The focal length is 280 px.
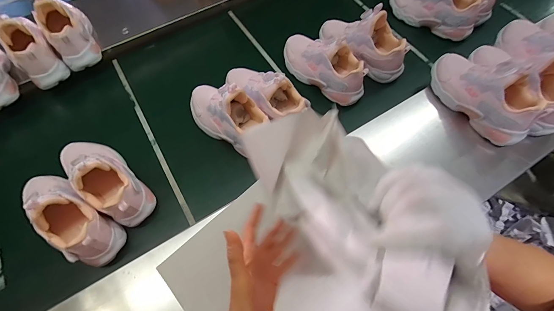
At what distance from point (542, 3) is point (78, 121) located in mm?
1366

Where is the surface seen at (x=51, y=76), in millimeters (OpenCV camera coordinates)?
(-475, -166, 600)

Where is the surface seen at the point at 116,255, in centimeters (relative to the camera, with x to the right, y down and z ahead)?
(-27.2, 17.0, 48.2)

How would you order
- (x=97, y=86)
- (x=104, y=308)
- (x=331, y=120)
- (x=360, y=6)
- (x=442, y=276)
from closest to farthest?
(x=442, y=276)
(x=331, y=120)
(x=97, y=86)
(x=360, y=6)
(x=104, y=308)

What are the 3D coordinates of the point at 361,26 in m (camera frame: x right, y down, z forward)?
(0.178, -0.271, 0.597)

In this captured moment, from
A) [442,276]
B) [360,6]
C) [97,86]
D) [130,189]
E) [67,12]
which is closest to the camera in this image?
[442,276]

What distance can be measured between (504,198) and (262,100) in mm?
762

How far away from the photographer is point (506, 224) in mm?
824

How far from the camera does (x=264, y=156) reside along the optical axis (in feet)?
0.987

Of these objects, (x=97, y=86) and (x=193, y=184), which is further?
(x=97, y=86)

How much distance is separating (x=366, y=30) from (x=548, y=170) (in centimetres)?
56.4

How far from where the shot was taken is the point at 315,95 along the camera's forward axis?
64.3 centimetres

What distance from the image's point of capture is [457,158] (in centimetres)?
57.6

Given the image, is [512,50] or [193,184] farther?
[512,50]

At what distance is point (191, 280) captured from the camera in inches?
16.95

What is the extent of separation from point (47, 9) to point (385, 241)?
0.765 m

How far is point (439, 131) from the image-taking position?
582 mm

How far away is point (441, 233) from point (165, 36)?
749mm

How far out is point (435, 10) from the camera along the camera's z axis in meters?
0.669

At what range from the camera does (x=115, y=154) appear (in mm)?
558

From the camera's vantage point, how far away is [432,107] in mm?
610

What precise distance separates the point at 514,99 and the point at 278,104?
0.442m

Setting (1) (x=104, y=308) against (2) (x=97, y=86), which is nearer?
(2) (x=97, y=86)
